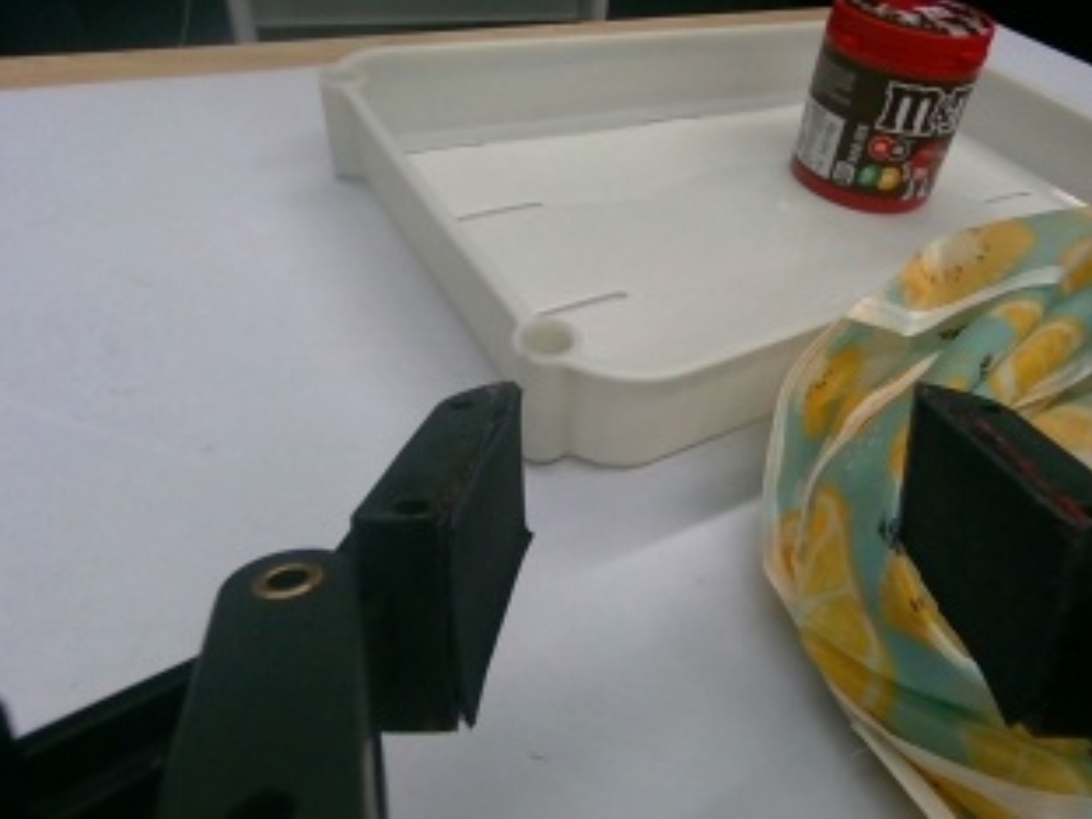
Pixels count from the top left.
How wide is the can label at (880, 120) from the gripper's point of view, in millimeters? 59 millimeters
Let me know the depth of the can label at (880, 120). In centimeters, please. 30.3 centimeters
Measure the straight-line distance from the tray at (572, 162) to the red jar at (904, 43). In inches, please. 5.5 inches
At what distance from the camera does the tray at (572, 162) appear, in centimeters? 32.7 centimeters
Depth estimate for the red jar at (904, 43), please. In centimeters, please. 28.4 centimeters
